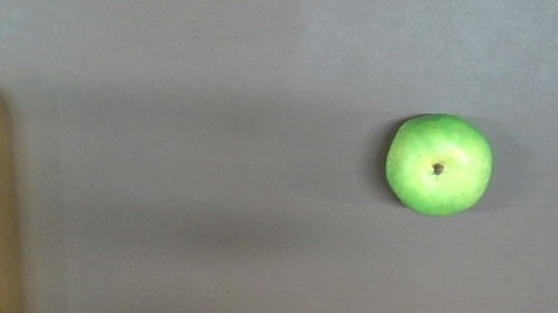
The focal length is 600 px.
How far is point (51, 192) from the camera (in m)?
0.51
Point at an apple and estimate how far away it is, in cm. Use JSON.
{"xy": [440, 158], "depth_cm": 42.5}
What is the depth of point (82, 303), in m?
0.54
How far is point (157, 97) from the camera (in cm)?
48.6
